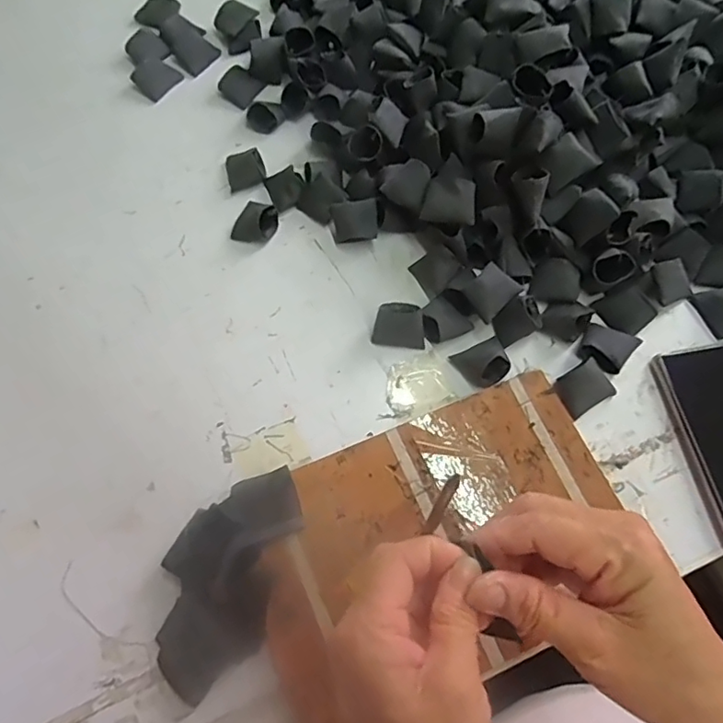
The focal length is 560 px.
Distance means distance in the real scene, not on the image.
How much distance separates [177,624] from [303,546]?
102 millimetres

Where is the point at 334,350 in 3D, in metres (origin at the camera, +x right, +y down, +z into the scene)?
(-0.023, -0.010, 0.482)

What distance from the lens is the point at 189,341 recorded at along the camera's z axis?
1.601 ft

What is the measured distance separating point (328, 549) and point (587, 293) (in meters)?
0.317

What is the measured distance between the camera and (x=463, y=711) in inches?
8.06

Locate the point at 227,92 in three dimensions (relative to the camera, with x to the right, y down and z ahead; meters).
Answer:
(-0.141, -0.284, 0.591)

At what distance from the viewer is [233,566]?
15.62 inches

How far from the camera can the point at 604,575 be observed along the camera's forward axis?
21.9 cm

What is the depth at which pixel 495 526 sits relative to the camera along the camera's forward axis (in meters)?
0.247

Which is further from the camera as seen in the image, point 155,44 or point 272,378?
point 155,44

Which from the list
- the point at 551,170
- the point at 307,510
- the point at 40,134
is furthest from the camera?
the point at 40,134

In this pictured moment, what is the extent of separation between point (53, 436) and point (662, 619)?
44.4cm

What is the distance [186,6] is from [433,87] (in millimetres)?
323

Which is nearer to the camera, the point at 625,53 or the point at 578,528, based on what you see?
the point at 578,528

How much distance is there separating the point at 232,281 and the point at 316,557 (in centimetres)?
25.4

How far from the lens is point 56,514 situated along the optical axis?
431 mm

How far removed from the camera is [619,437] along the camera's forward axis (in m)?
0.452

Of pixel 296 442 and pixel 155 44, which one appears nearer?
pixel 296 442

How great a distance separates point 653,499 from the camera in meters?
0.433

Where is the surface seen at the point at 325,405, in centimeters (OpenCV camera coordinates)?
(-3.0, 3.6, 46.1)

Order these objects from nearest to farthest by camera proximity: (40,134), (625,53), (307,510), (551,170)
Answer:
1. (307,510)
2. (551,170)
3. (625,53)
4. (40,134)

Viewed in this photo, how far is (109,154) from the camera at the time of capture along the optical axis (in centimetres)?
56.7

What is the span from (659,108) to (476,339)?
254mm
